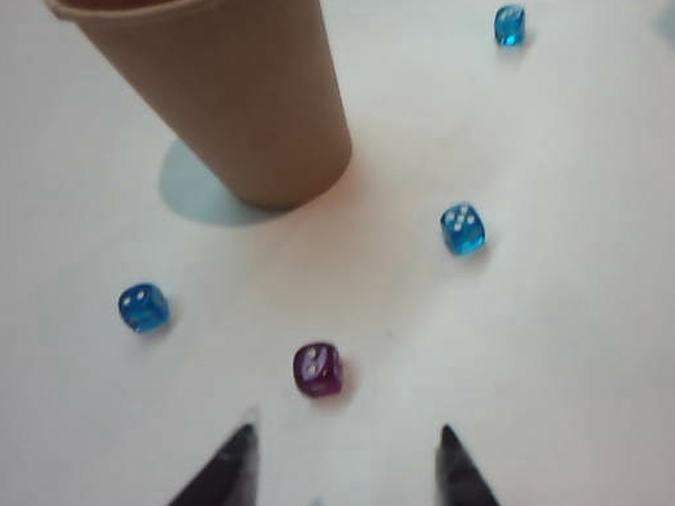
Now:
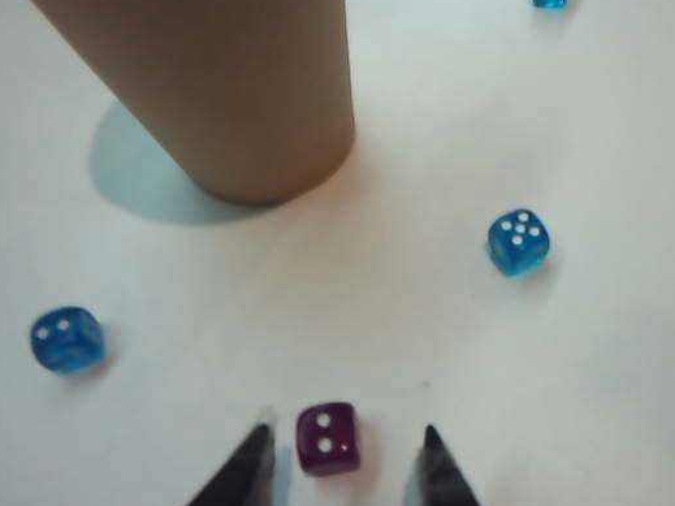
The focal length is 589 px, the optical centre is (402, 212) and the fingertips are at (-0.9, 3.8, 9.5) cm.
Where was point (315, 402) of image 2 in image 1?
[308, 342]
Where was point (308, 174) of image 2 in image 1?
[314, 183]
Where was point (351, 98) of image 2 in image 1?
[346, 123]
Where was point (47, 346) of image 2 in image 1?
[130, 310]
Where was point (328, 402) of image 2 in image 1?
[318, 342]
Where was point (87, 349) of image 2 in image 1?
[157, 314]
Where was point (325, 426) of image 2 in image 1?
[313, 358]
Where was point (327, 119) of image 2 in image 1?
[324, 139]
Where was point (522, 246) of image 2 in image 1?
[461, 232]
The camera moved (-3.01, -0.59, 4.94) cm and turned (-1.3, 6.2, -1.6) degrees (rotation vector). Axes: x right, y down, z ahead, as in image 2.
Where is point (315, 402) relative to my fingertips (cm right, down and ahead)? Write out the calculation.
Match in image 1: (308, 342)
Lens distortion: small
With the camera's turn undone = (308, 342) rotated by (1.3, -6.2, 1.6) degrees = (238, 327)
Shift in x = 238 − 315 = -77 px
Pixels from centre = 238 − 402 = -164 px
Depth = (focal length × move right − pixels from centre × move ahead) / shift = (589 × (-3.01) − (-164) × 4.94) / (-77) = (-1772.89 − (-810.16)) / (-77) = -962.73 / (-77) = 12.5 cm
Right of the camera = (x − centre x) × depth / focal length = (315 − 402) × 12.5 / 589 = -1.8 cm
Down from the camera = (y − centre y) × depth / focal length = (402 − 212) × 12.5 / 589 = 4.0 cm
From the fingertips = (right, down, depth) − fingertips = (-1.8, 4.0, 12.5) − (-0.9, 3.8, 9.5) = (-0.9, 0.2, 3.0) cm
Between the fingers? no
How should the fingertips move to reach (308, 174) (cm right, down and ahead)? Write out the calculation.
Match in image 1: (314, 183)
Lens distortion: small
With the camera's turn undone = (314, 183) rotated by (1.3, -6.2, 1.6) degrees = (248, 165)
Shift in x = 248 − 308 = -60 px
Pixels from centre = 248 − 402 = -154 px
Depth = (focal length × move right − pixels from centre × move ahead) / shift = (589 × (-3.01) − (-154) × 4.94) / (-60) = (-1772.89 − (-760.76)) / (-60) = -1012.13 / (-60) = 16.9 cm
Right of the camera = (x − centre x) × depth / focal length = (308 − 402) × 16.9 / 589 = -2.7 cm
Down from the camera = (y − centre y) × depth / focal length = (174 − 212) × 16.9 / 589 = -1.1 cm
From the fingertips = (right, down, depth) − fingertips = (-2.7, -1.1, 16.9) − (-0.9, 3.8, 9.5) = (-1.8, -4.9, 7.4) cm
Between the fingers? no
